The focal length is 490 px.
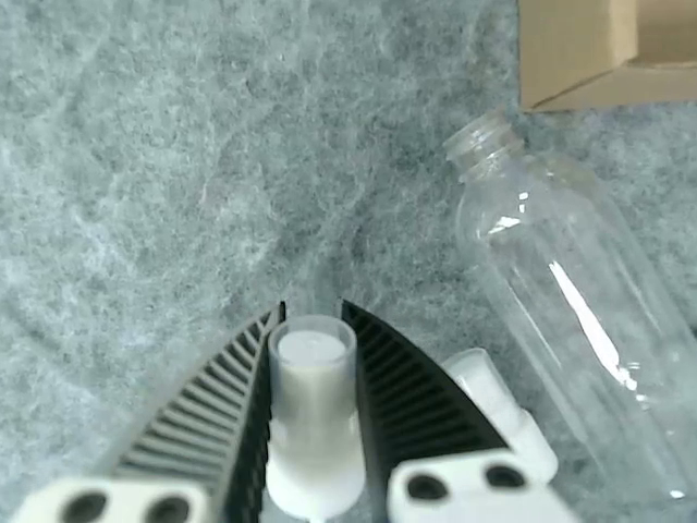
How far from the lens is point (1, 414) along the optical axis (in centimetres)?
16.4

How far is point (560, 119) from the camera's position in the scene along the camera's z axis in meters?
0.16

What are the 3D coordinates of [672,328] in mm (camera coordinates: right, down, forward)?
(105, 21, 159)

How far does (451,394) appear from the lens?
3.89 inches

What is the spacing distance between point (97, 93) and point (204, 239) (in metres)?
0.06

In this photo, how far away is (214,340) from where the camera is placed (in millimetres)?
161

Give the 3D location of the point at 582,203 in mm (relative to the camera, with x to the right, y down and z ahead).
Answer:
(75, -19, 157)

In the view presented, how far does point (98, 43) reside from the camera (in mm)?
158

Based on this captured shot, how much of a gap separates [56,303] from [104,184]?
42mm

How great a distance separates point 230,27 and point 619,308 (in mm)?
153

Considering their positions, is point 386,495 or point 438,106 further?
point 438,106

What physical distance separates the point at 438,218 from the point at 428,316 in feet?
0.10

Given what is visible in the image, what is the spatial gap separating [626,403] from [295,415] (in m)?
0.11

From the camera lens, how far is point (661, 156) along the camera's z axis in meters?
0.16

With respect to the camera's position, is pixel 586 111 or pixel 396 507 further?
pixel 586 111

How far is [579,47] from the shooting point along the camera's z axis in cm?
11.0

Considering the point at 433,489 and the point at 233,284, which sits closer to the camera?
the point at 433,489

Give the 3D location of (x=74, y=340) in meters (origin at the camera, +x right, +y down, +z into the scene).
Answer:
(-0.089, 0.025, 0.162)

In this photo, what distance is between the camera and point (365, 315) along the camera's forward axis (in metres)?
0.13

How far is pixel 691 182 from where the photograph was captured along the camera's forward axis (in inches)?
6.16
